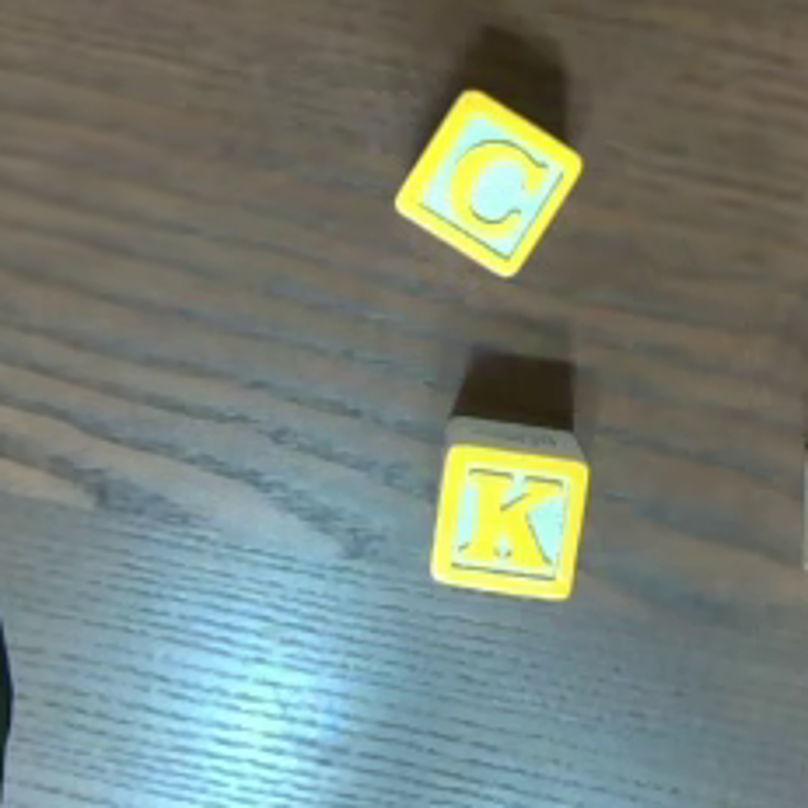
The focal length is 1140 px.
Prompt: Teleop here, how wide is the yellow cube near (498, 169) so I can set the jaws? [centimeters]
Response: 3.0 cm.

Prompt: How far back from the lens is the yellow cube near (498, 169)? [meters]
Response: 0.235 m.

